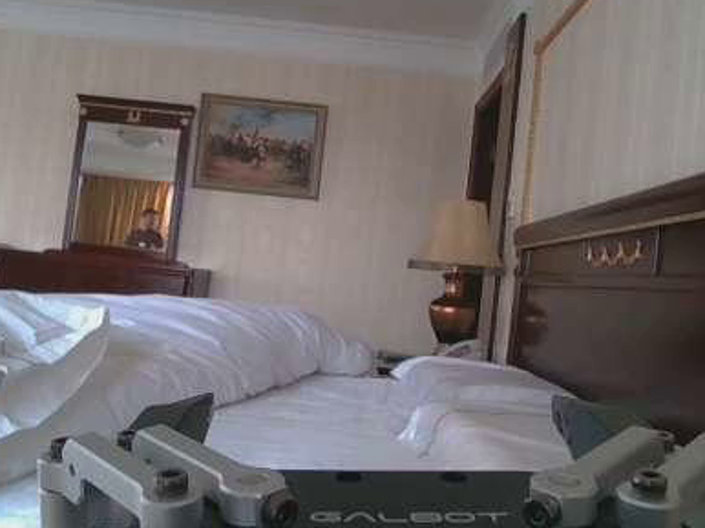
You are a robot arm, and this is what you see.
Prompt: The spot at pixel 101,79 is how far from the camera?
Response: 430.9 cm.

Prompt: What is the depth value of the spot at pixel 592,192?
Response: 205.0 cm.

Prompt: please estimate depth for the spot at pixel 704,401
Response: 126.8 cm.

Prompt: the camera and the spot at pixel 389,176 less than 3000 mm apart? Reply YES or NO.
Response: NO.

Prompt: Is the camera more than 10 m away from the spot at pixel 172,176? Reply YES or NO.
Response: NO.

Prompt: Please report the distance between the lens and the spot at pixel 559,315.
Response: 216.5 cm.

